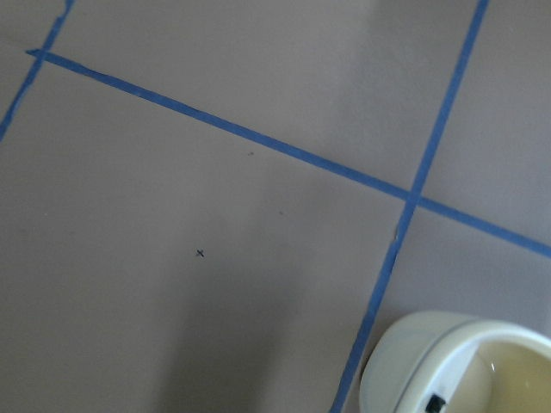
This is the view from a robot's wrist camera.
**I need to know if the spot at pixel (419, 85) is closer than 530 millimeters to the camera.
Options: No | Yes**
Yes

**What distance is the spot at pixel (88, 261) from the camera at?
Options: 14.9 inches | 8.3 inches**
14.9 inches

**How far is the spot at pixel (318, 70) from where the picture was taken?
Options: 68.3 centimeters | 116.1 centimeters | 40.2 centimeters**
40.2 centimeters

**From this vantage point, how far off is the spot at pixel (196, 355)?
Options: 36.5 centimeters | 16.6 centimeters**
36.5 centimeters

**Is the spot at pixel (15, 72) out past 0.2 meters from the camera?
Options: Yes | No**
Yes

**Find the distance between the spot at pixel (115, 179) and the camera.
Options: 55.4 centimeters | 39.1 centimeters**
39.1 centimeters

